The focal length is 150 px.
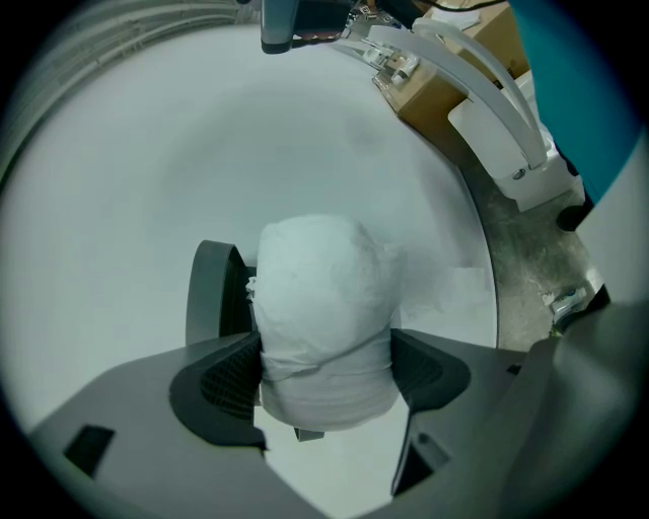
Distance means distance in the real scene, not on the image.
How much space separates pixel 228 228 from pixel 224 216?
0.059ft

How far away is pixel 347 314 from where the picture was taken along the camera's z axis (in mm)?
67

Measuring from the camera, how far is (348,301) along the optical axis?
69 mm

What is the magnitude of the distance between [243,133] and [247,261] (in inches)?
9.29

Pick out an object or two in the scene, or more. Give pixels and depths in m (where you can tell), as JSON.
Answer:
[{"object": "dark grey holder", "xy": [207, 294]}, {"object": "white toilet paper roll", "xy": [321, 305], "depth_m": 0.067}]

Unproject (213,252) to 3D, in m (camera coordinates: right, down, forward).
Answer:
(-0.079, -0.004, 0.095)

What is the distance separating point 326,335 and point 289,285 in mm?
28

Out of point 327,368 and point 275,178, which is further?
point 275,178

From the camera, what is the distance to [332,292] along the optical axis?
0.228ft

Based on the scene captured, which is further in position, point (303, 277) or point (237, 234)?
point (237, 234)

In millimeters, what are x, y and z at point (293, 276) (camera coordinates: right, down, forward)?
(-15, 9, 72)

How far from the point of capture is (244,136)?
207 mm

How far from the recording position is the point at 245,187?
0.622 ft

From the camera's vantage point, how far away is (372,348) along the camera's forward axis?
0.069 m

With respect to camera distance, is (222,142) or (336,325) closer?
(336,325)

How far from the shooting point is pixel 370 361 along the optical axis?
0.066 metres

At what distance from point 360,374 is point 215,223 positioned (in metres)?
0.205

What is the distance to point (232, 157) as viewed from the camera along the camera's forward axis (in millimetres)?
189
